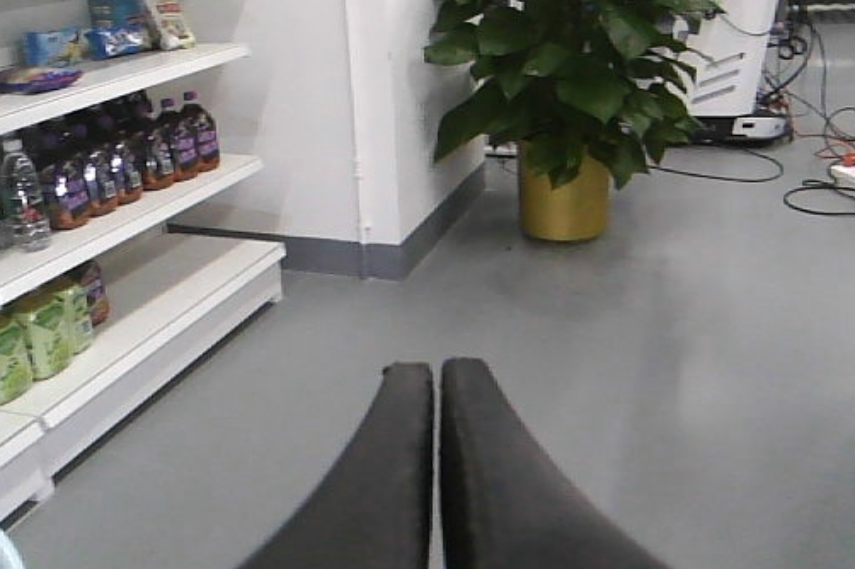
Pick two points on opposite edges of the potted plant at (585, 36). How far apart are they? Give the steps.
Actual size: about 73.3 cm
Opposite edges: (435, 23), (685, 45)
Size in pixels = sqrt((685 - 435)^2 + (45 - 23)^2) = 251 px
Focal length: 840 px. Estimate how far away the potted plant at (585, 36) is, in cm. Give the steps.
Distance = focal length * actual size / size in pixels = 840 * 73.3 / 251 = 245.3 cm
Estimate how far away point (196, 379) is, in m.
2.010
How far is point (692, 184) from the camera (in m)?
3.180
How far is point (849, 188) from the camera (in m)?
3.080
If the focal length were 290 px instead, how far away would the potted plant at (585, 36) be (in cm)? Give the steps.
Distance = focal length * actual size / size in pixels = 290 * 73.3 / 251 = 84.7 cm
